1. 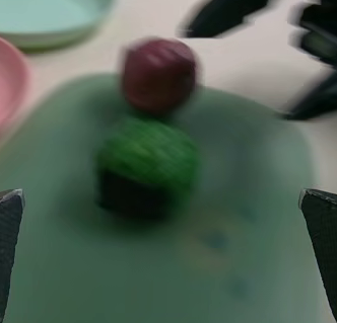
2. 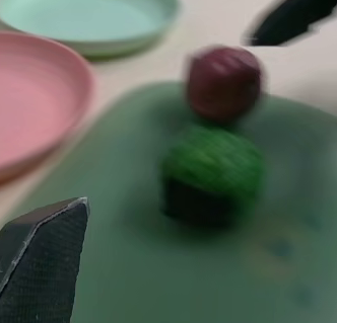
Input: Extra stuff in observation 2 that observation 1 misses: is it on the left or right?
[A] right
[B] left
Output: B
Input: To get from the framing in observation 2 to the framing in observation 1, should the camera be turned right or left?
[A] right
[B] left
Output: A
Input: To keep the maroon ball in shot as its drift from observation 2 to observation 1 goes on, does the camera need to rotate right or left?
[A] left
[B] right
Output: A
